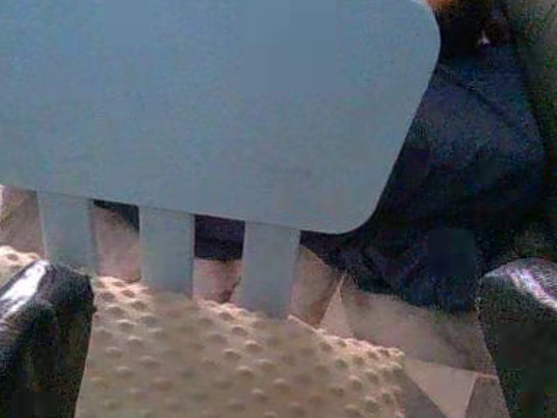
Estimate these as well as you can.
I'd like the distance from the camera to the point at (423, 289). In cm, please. The depth is 98.1 centimetres.
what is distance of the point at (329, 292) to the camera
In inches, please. Estimated at 38.7 inches.
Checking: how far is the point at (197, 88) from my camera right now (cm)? Looks like 41.4 centimetres.
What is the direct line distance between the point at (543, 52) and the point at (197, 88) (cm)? 78.6 centimetres or so.
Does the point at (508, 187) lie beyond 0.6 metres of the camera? yes
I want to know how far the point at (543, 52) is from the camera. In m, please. The camera is 1.006 metres from the point at (543, 52).
